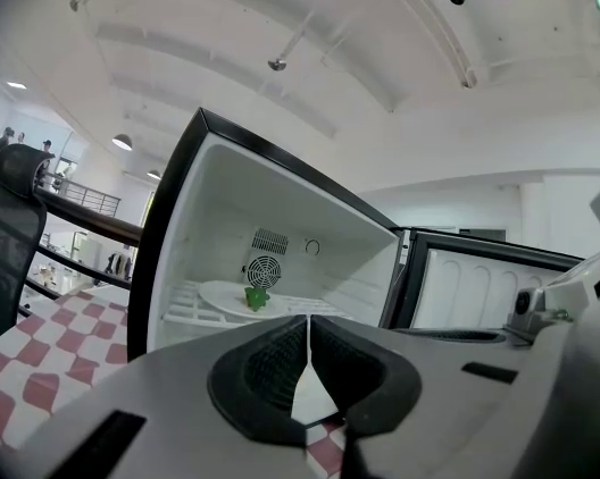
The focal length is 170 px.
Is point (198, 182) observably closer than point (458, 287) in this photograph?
Yes

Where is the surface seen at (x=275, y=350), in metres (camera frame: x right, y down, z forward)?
(-0.012, 0.054, 0.076)

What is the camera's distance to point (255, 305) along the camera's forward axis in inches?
9.99

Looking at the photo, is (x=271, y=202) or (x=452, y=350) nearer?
(x=452, y=350)

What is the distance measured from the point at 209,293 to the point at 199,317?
0.268 ft

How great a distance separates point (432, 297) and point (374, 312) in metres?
0.119

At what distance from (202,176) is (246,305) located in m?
0.199

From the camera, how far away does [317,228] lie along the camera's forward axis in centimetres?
39.8

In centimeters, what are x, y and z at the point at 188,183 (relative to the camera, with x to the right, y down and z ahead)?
(-10.3, -5.1, 13.8)

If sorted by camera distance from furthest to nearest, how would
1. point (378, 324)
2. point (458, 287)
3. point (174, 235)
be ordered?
point (378, 324) > point (458, 287) > point (174, 235)

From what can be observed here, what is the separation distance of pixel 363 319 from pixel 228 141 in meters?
0.392

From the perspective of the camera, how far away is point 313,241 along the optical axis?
46.6 cm

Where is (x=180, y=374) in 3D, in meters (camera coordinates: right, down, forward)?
(-0.043, 0.049, 0.046)

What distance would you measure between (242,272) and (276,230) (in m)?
0.126

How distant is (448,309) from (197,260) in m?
0.492

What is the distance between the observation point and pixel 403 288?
28.8cm

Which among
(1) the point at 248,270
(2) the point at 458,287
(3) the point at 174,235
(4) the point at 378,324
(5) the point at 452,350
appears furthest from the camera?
(1) the point at 248,270

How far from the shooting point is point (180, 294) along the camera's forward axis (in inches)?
8.94

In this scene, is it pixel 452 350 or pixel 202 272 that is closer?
pixel 452 350

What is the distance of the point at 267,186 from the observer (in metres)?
0.230

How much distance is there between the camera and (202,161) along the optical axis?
0.483 ft

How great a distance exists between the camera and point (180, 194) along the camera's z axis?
0.136m

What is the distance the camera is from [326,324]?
95 millimetres
